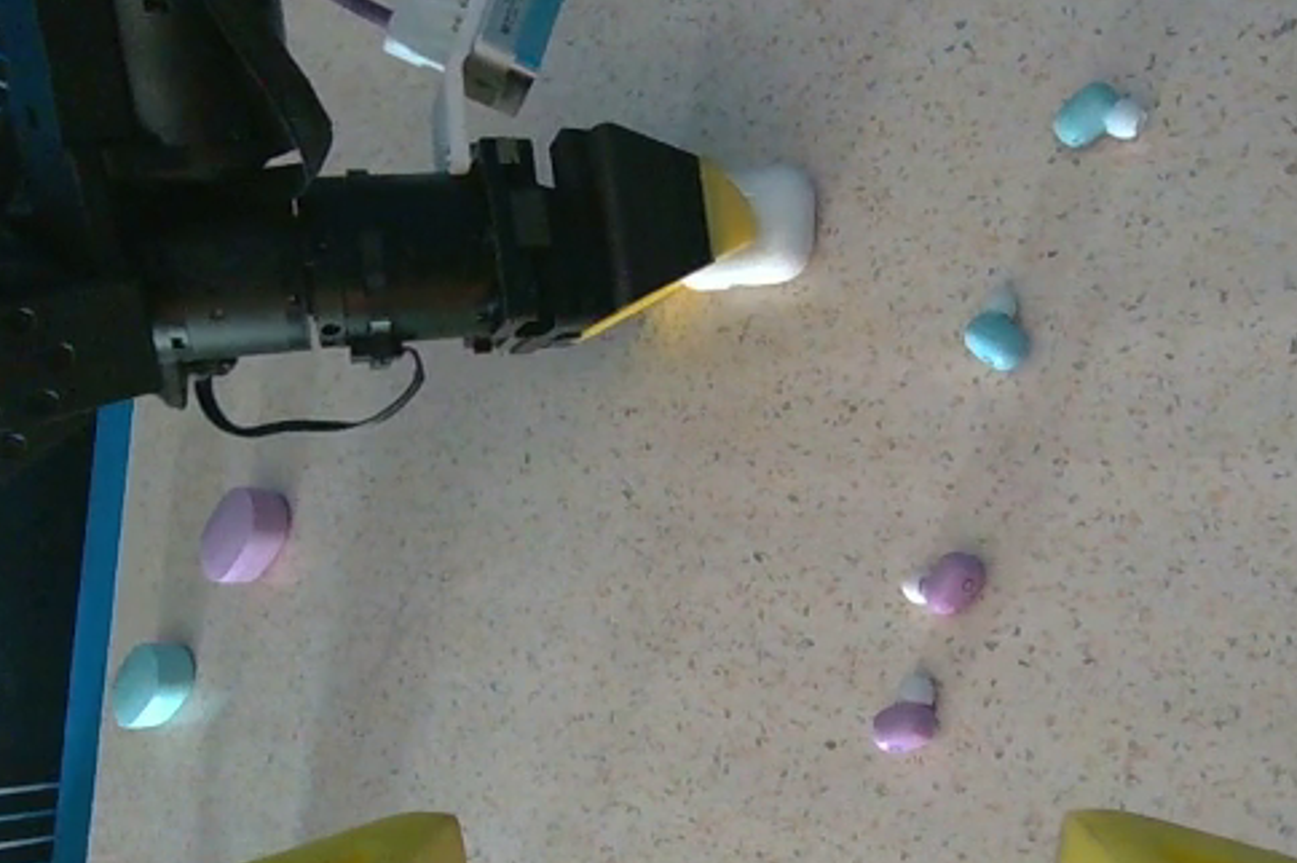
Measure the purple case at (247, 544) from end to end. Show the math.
Physical span ≈ 5.4 cm
Edges: (247, 486), (247, 582)
Apparent span = 582 - 486 = 96 px
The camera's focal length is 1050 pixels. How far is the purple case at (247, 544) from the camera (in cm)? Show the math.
Distance = focal length · physical span / apparent span = 1050 · 5.4 / 96 = 59.1 cm
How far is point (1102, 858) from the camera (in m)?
0.081
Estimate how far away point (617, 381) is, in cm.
45.2
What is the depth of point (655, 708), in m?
0.421
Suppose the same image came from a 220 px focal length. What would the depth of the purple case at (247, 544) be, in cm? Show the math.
Distance = focal length · physical span / apparent span = 220 · 5.4 / 96 = 12.4 cm
